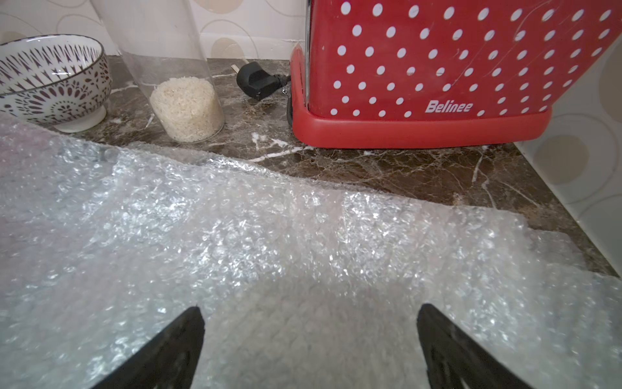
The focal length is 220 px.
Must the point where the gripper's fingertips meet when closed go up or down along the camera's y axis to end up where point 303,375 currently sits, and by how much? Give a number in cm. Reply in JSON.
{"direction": "down", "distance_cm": 2.9}

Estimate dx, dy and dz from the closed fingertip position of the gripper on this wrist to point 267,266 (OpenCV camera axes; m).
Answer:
(-0.025, -0.010, 0.034)

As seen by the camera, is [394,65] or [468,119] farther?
[468,119]

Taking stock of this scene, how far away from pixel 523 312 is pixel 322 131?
0.586 ft

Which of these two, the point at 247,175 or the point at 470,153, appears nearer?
the point at 247,175

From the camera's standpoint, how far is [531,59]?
0.173 meters

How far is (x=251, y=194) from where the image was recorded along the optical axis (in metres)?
0.146

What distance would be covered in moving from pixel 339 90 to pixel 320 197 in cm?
9.6

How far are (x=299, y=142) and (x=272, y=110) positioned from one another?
0.065 m

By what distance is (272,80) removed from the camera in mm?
283

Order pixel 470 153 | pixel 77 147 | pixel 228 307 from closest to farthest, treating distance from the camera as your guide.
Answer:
pixel 228 307 < pixel 77 147 < pixel 470 153

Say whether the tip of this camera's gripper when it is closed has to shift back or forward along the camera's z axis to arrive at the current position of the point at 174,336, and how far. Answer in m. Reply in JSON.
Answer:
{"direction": "back", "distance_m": 0.019}

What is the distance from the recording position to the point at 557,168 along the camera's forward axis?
10.79 inches

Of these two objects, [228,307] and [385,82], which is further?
[385,82]

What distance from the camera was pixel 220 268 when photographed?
131 mm

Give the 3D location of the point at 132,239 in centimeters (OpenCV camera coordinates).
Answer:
(-11.6, 2.8, 14.3)

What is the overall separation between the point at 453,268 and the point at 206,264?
0.142 metres

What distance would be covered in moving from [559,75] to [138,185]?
34.6 cm

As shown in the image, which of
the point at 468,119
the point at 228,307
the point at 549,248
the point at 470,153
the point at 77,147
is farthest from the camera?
the point at 470,153

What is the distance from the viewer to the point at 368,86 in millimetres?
180

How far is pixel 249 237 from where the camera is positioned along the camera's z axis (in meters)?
0.136

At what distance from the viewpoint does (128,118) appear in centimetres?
25.5

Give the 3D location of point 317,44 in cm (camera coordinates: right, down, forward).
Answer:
(0.6, -10.3, 16.3)

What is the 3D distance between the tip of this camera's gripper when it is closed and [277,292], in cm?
3.3

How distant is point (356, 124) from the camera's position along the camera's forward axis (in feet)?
0.673

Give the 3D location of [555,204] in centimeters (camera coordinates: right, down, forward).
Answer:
(23.4, 1.0, 20.7)

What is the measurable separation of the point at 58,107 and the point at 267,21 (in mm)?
290
